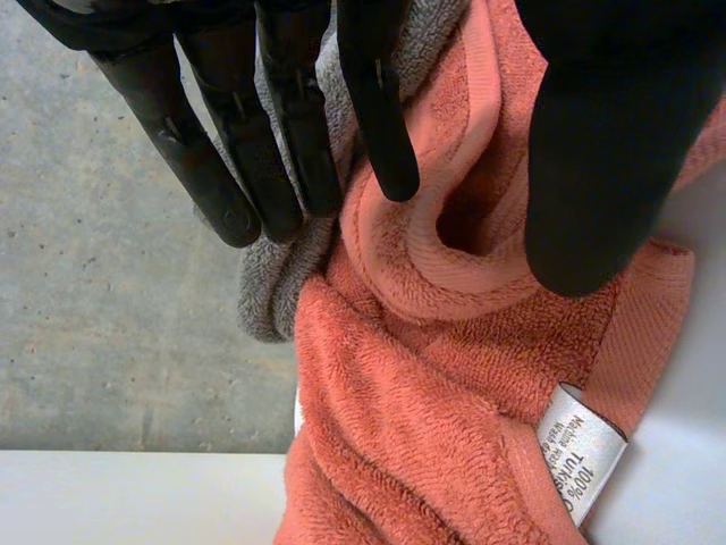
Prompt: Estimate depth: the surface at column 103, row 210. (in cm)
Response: 40.2 cm.

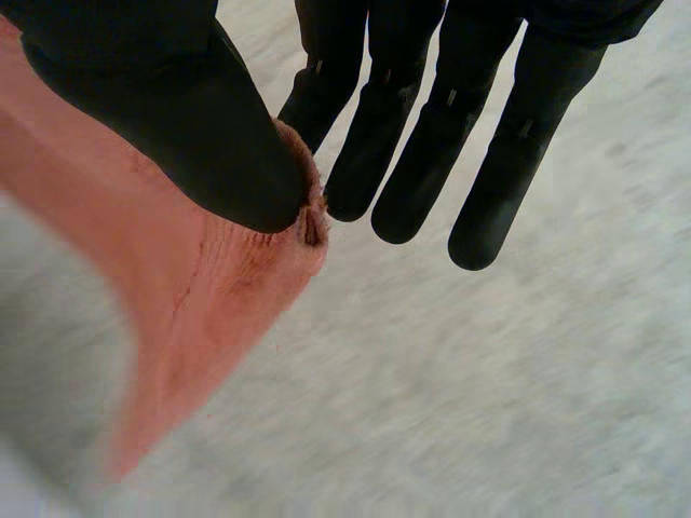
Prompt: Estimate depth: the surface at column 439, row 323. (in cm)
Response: 55.2 cm.

